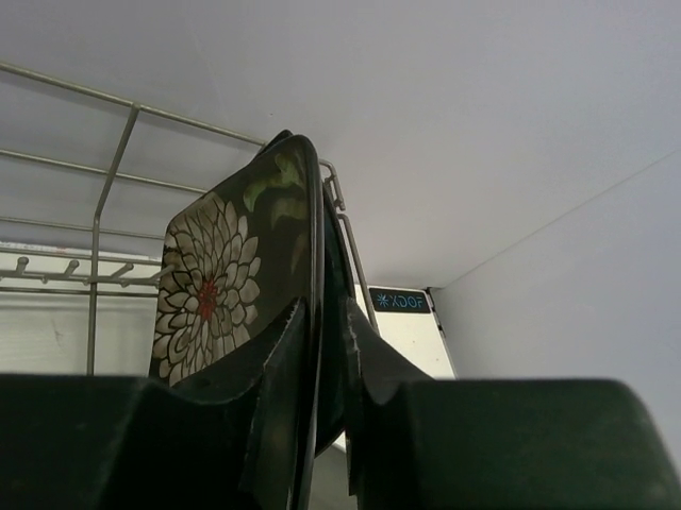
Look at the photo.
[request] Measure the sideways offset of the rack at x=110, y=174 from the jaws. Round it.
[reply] 16 centimetres left.
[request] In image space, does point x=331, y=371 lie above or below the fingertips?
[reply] Below.
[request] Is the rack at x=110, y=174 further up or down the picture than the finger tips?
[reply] Up.
